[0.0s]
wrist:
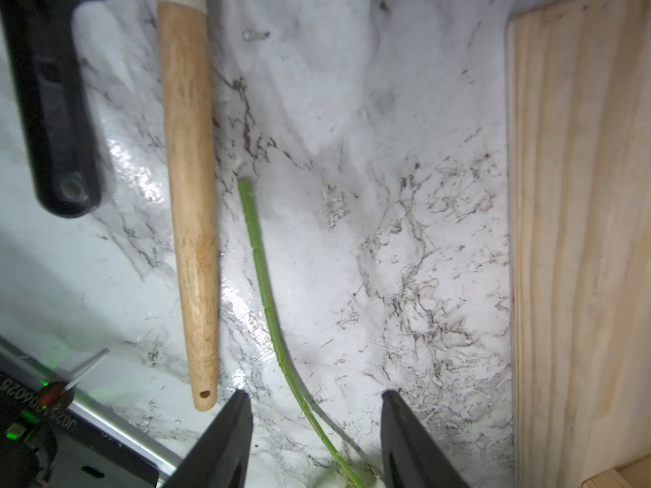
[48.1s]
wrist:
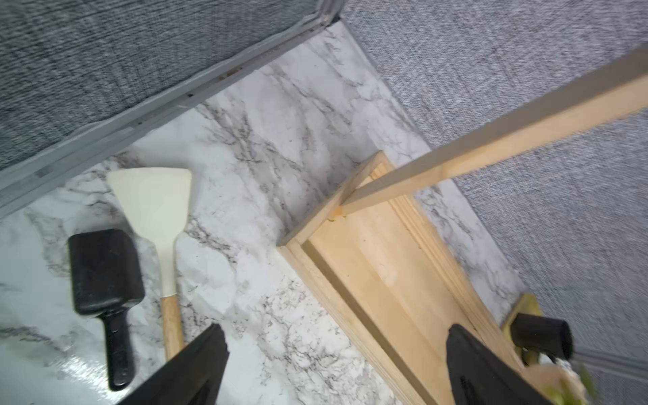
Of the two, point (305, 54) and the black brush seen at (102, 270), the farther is point (305, 54).
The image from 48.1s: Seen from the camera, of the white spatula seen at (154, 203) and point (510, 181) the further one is point (510, 181).
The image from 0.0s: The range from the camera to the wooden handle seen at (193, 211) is 4.2 inches.
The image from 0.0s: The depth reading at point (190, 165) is 4.0 inches.
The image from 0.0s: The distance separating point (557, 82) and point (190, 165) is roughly 5.9 inches.
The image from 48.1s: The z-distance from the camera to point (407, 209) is 16.8 inches.
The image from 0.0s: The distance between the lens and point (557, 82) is 4.6 inches.
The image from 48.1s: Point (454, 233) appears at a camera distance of 21.2 inches.
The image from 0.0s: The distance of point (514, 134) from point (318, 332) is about 5.8 inches.
